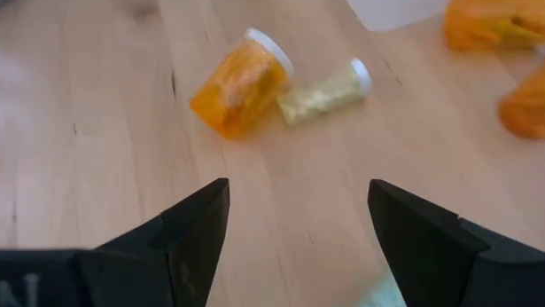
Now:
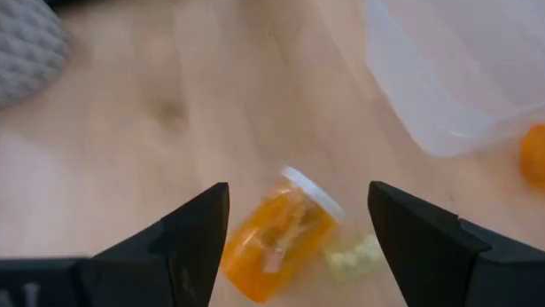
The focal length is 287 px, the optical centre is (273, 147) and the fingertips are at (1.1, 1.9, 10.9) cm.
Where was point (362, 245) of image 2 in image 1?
[309, 97]
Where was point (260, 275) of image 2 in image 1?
[226, 109]
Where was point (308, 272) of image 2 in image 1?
[267, 122]
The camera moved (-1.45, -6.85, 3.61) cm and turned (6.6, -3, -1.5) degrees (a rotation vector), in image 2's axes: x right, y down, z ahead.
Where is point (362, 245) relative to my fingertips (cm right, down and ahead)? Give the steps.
In image 1: (309, 97)
Lens distortion: small
With the camera's turn undone = (309, 97) rotated by (-6.6, 3, 1.5) degrees = (325, 131)
Disparity in y = 131 − 245 = -114 px
Pixels from centre = 131 − 147 = -16 px
Depth = (focal length × move down − pixels from centre × move ahead) / disparity = (287 × (-6.85) − (-16) × 3.61) / (-114) = (-1965.95 − (-57.76)) / (-114) = -1908.19 / (-114) = 16.7 cm
Right of the camera = (x − centre x) × depth / focal length = (362 − 273) × 16.7 / 287 = 5.2 cm
Down from the camera = (y − centre y) × depth / focal length = (245 − 147) × 16.7 / 287 = 5.7 cm
From the fingertips = (right, down, depth) − fingertips = (5.2, 5.7, 16.7) − (1.1, 1.9, 10.9) = (4.1, 3.8, 5.8) cm
Between the fingers? no
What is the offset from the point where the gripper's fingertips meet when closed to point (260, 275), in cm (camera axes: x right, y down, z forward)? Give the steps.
In image 1: (226, 109)
Lens distortion: small
With the camera's turn undone = (226, 109) rotated by (-6.6, 3, 1.5) degrees = (242, 141)
Disparity in y = 141 − 275 = -134 px
Pixels from centre = 141 − 147 = -6 px
Depth = (focal length × move down − pixels from centre × move ahead) / disparity = (287 × (-6.85) − (-6) × 3.61) / (-134) = (-1965.95 − (-21.66)) / (-134) = -1944.29 / (-134) = 14.5 cm
Right of the camera = (x − centre x) × depth / focal length = (260 − 273) × 14.5 / 287 = -0.7 cm
Down from the camera = (y − centre y) × depth / focal length = (275 − 147) × 14.5 / 287 = 6.5 cm
From the fingertips = (right, down, depth) − fingertips = (-0.7, 6.5, 14.5) − (1.1, 1.9, 10.9) = (-1.8, 4.6, 3.6) cm
Between the fingers? no
